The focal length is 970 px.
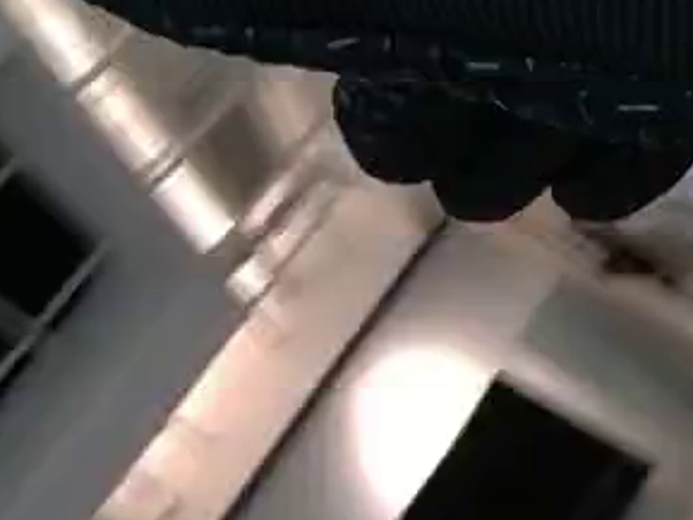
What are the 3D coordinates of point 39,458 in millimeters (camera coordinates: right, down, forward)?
(-991, 656, 3308)

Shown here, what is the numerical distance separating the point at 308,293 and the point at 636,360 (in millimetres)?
1369

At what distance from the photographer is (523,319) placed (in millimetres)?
3871

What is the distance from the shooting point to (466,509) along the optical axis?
3406 millimetres

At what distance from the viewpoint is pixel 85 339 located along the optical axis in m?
3.463

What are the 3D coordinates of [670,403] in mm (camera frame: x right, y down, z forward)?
(1264, 562, 3619)

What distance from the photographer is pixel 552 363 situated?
3.776m

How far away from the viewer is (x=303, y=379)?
153.68 inches

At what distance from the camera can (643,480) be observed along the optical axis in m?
3.318

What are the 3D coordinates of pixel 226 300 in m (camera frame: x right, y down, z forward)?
(-0.408, 0.146, 3.481)

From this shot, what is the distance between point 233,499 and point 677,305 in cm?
186.7

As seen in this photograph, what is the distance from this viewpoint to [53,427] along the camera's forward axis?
334.7 cm

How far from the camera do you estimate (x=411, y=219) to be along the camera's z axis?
161.16 inches

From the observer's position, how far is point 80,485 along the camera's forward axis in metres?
3.300
